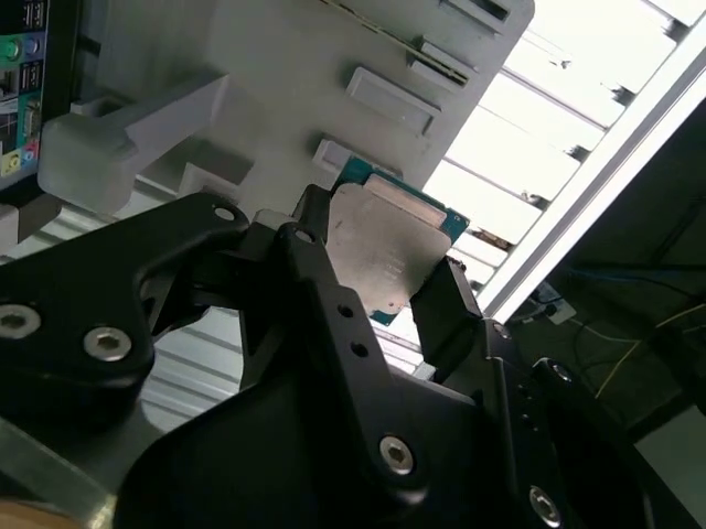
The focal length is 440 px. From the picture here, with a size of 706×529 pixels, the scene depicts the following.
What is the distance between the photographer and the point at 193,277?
101 mm

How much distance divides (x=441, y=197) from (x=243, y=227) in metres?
0.219

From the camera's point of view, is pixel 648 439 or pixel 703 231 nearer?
pixel 703 231

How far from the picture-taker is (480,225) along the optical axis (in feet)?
1.036

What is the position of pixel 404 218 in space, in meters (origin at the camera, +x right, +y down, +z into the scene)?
(0.017, -0.014, 0.142)

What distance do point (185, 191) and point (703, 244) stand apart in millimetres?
1372

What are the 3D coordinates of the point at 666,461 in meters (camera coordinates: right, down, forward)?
(1.102, 0.699, 1.508)

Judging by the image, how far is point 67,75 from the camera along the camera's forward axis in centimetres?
26.2

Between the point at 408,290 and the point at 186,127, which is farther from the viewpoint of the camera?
the point at 186,127

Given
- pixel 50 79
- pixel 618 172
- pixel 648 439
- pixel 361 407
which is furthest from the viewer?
pixel 648 439

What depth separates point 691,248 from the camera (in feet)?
3.822

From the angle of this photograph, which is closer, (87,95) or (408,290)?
(408,290)

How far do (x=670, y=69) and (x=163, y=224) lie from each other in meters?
0.298

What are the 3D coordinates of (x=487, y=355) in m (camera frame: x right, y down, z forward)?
(0.034, 0.023, 0.108)

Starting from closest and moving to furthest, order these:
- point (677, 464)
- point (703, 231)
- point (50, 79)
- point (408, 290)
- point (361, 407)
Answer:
point (361, 407), point (408, 290), point (50, 79), point (703, 231), point (677, 464)

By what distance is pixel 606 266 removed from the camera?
1208mm

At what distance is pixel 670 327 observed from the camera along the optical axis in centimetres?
132.4

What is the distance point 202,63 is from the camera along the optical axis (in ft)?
0.862

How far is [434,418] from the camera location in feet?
0.273

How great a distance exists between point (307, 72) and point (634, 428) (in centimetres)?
187.4

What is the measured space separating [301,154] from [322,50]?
6.5 cm

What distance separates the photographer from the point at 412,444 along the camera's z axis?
0.217ft

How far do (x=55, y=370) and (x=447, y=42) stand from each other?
0.836 feet
